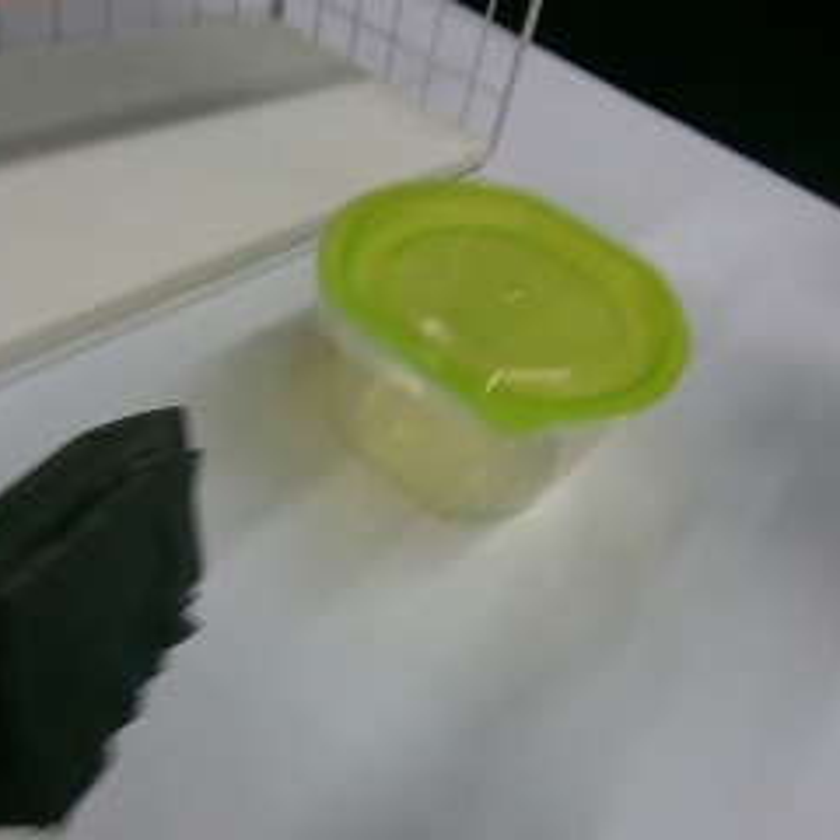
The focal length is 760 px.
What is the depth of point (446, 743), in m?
0.18
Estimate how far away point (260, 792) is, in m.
0.16
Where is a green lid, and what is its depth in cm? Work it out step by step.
Pixel: (512, 306)
Edges: (360, 199), (650, 401)
Span in pixels = √((650 − 360)² + (401 − 199)²) = 353 px
Physical span ≈ 10.1 cm
Distance from the camera = focal length × physical span / span in pixels = 760 × 10.1 / 353 = 21.7 cm
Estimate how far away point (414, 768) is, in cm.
17.5
